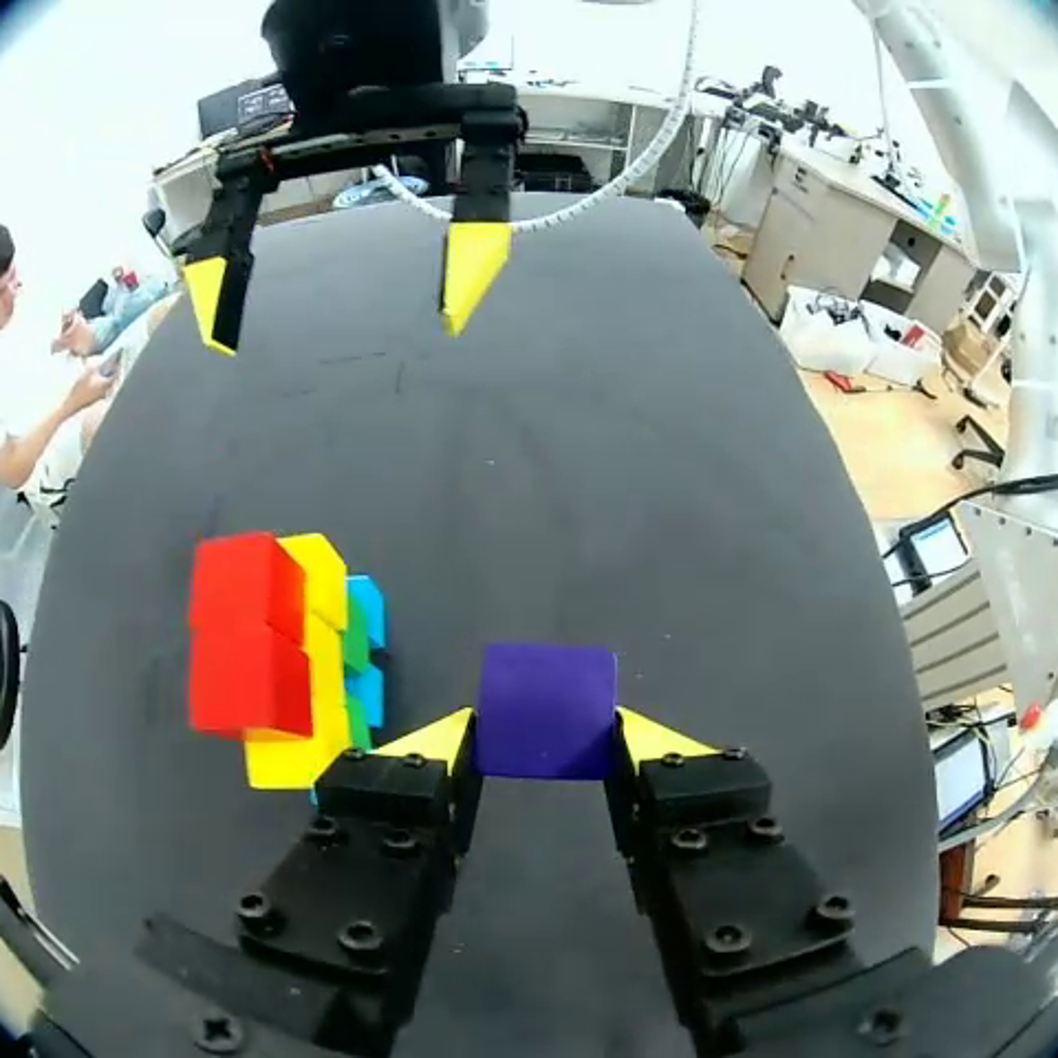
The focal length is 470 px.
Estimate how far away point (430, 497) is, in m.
0.276
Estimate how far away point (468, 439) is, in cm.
29.8
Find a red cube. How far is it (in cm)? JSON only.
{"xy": [247, 677], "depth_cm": 10.8}
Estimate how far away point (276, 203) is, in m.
2.016
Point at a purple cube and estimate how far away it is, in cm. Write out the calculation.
Location: (547, 704)
Edges: (476, 708), (613, 714)
Size in the image = √((613 - 476)² + (714 - 708)²) = 137 px
Actual size ≈ 3.1 cm
Depth = focal length · actual size / size in the image = 470 · 3.1 / 137 = 10.6 cm
